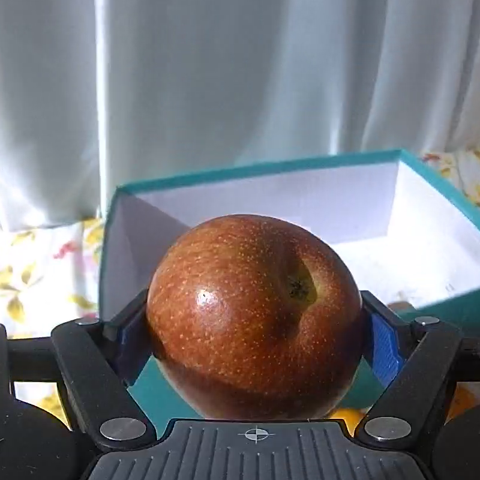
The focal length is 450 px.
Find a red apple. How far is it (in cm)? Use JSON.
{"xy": [254, 312], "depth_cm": 10.0}
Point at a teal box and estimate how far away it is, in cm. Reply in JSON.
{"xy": [411, 242], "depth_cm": 44.9}
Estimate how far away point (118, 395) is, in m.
0.069
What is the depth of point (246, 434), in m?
0.060
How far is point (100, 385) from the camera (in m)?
0.072
